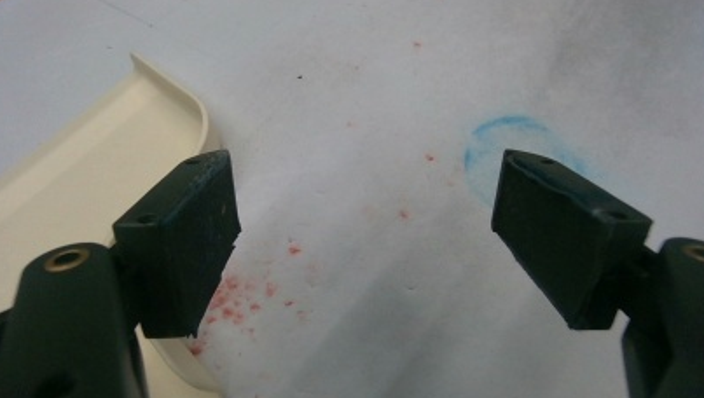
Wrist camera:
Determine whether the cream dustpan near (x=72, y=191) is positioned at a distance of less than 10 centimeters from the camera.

nope

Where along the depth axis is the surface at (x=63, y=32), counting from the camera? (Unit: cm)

25.6 centimeters

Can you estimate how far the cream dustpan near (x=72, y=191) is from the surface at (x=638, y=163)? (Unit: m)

0.250 meters

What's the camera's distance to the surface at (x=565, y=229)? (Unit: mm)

82 millimeters

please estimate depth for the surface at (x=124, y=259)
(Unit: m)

0.074 meters

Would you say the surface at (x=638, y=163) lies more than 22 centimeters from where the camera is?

nope

